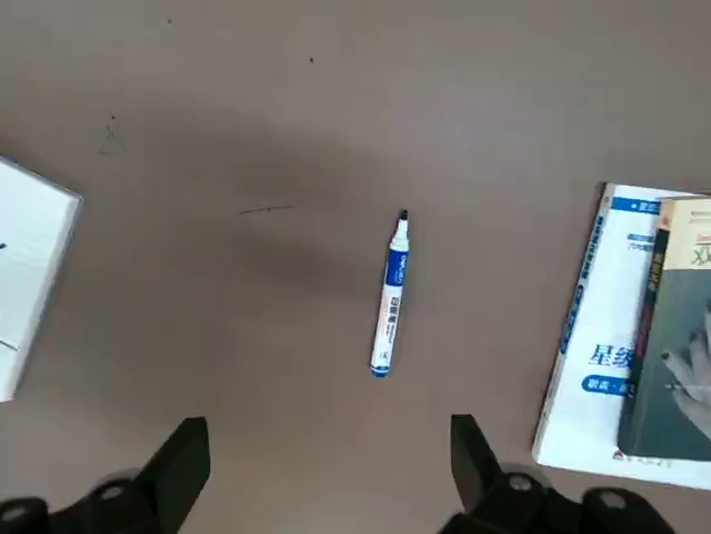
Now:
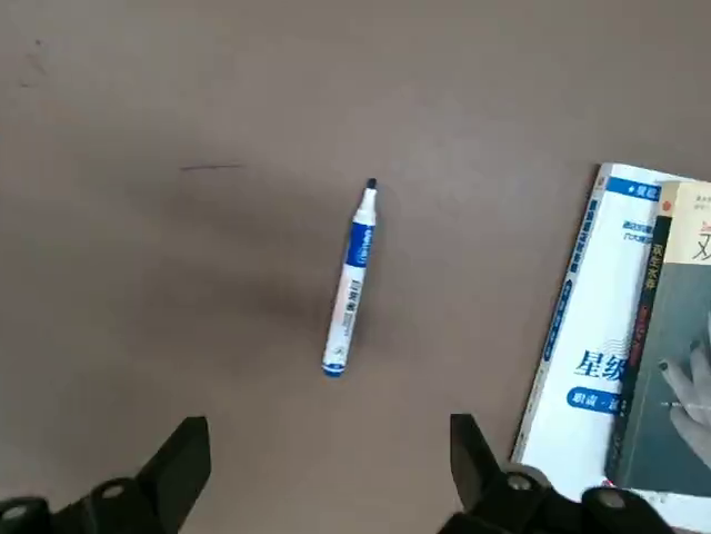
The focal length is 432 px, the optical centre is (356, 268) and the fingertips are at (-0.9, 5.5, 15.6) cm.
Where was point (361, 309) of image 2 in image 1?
[401, 320]
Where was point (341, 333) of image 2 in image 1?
[385, 341]
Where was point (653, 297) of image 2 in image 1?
[655, 298]
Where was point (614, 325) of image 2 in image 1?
[622, 321]
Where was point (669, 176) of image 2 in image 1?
[669, 192]
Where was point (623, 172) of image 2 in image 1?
[626, 192]
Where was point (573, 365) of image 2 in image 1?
[587, 356]
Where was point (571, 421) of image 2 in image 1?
[586, 403]
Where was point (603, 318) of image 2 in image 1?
[612, 316]
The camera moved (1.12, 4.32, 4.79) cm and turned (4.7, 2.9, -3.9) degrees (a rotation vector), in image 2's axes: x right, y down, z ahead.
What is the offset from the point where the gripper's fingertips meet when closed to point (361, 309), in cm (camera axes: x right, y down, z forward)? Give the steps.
In image 1: (401, 320)
Lens distortion: small
Corrected for the turn = (401, 320) rotated by (-4.7, -2.9, 3.9) degrees = (375, 358)
Parallax in y = 358 - 309 = 49 px
Pixels from centre = 358 - 268 = 90 px
Depth = (focal length * move down - pixels from centre * move ahead) / parallax = (432 * 4.32 - 90 * 4.79) / 49 = (1866.24 - 431.1) / 49 = 1435.14 / 49 = 29.3 cm
Right of the camera = (x - centre x) * depth / focal length = (361 - 356) * 29.3 / 432 = 0.3 cm
Down from the camera = (y - centre y) * depth / focal length = (309 - 268) * 29.3 / 432 = 2.8 cm
Offset = (right, down, depth) - fingertips = (0.3, 2.8, 29.3) - (-0.9, 5.5, 15.6) = (1.2, -2.7, 13.7) cm
Would the fingertips close on that exact spot? no
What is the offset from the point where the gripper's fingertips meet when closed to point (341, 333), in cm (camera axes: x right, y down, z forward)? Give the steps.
In image 1: (385, 341)
Lens distortion: small
Corrected for the turn = (385, 341) rotated by (-4.7, -2.9, 3.9) degrees = (357, 379)
Parallax in y = 379 - 333 = 46 px
Pixels from centre = 379 - 268 = 111 px
Depth = (focal length * move down - pixels from centre * move ahead) / parallax = (432 * 4.32 - 111 * 4.79) / 46 = (1866.24 - 531.69) / 46 = 1334.55 / 46 = 29.0 cm
Right of the camera = (x - centre x) * depth / focal length = (341 - 356) * 29.0 / 432 = -1.0 cm
Down from the camera = (y - centre y) * depth / focal length = (333 - 268) * 29.0 / 432 = 4.4 cm
Offset = (right, down, depth) - fingertips = (-1.0, 4.4, 29.0) - (-0.9, 5.5, 15.6) = (-0.1, -1.1, 13.4) cm
Would the fingertips close on that exact spot? no
